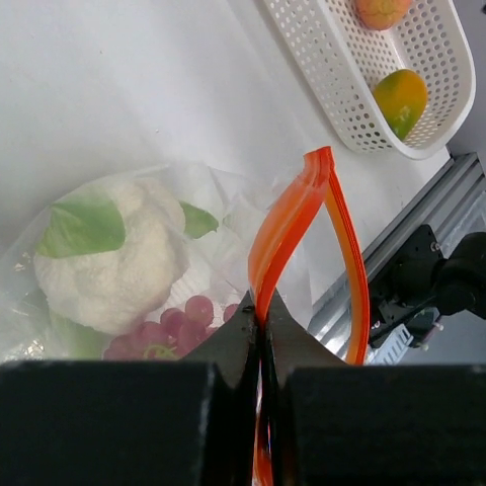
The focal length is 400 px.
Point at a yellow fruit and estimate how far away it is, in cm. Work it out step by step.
Location: (400, 95)
Opposite edges: (387, 76), (417, 119)
Size in the image = √((417 - 387)² + (119 - 76)²) = 52 px
Actual size ≈ 6.6 cm
Distance from the camera = focal length · actual size / size in the image = 400 · 6.6 / 52 = 50.8 cm
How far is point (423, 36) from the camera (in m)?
0.536
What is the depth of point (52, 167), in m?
0.304
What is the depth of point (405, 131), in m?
0.479
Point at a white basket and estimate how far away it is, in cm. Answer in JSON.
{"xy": [341, 56], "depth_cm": 38.6}
